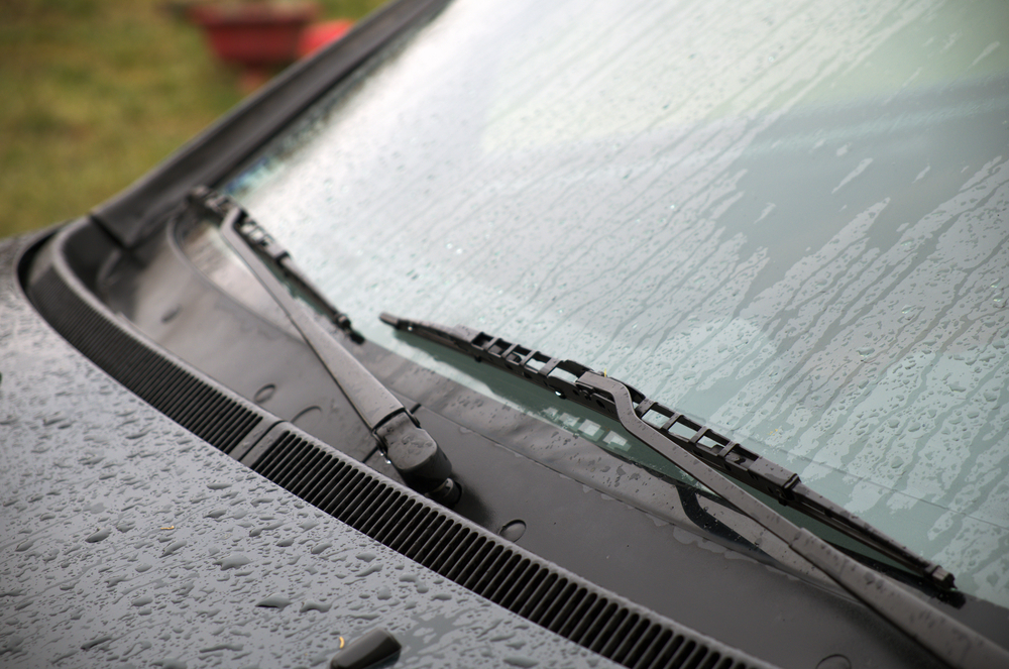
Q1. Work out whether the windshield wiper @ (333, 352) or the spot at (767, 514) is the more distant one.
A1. windshield wiper @ (333, 352)

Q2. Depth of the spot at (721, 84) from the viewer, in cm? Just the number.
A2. 120

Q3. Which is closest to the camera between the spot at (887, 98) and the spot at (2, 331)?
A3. spot at (887, 98)

